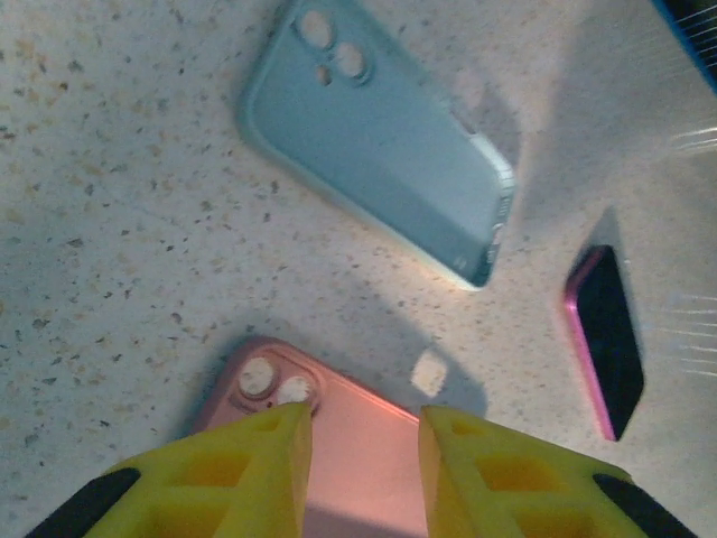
(1) what depth is point [607, 269] at
In inches, please. Reply in plain English.
Solution: Approximately 12 inches.
(2) what depth is point [117, 297] at
In inches, please. Reply in plain English.
Solution: Approximately 5 inches.
(3) what depth is point [485, 389] at
In inches, please. Reply in plain English.
Solution: Approximately 9 inches.
(4) what depth is point [173, 359] at
In inches, please. Reply in plain English.
Solution: Approximately 5 inches.
(5) what depth is point [276, 256] at
In inches, please. Reply in plain English.
Solution: Approximately 6 inches.
(6) what depth is point [463, 89] at
In inches, please. Reply in plain English.
Solution: Approximately 9 inches.
(7) Estimate how far from the lens point [273, 400] is. In inches, please. Reply in plain English.
Solution: Its depth is about 6 inches.
